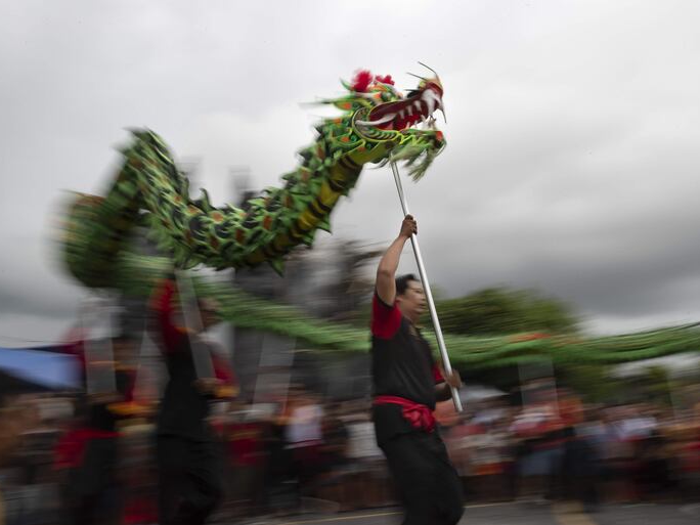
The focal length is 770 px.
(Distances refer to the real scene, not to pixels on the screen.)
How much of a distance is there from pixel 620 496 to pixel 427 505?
4868 millimetres

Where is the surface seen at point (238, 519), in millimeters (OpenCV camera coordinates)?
(-1035, 2395, 7206)

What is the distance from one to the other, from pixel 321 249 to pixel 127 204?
5189 mm

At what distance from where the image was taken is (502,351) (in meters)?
10.1

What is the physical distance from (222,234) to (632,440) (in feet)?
17.4

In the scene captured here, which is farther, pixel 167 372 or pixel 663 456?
pixel 663 456

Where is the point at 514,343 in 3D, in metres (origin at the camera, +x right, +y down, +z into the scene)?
(2.16, 1.06, 10.13)

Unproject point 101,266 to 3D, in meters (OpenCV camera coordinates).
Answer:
(-1.65, 0.03, 5.14)

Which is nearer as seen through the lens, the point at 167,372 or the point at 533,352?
the point at 167,372

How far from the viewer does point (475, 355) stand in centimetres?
1033

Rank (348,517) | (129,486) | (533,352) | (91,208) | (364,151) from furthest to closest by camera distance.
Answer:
(533,352) > (348,517) > (129,486) > (91,208) > (364,151)

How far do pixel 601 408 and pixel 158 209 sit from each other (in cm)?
532

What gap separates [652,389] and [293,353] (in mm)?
4914

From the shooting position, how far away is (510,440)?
27.2 ft

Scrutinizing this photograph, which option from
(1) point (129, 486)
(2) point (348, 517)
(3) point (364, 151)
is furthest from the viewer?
(2) point (348, 517)

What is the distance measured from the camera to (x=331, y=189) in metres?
4.08

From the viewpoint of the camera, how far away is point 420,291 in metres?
3.89

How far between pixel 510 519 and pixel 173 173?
4145 mm

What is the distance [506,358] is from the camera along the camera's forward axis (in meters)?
10.2

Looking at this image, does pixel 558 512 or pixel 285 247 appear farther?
pixel 558 512

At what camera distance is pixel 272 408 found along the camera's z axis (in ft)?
25.7

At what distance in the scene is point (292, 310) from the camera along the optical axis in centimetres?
872

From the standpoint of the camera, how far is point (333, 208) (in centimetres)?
415
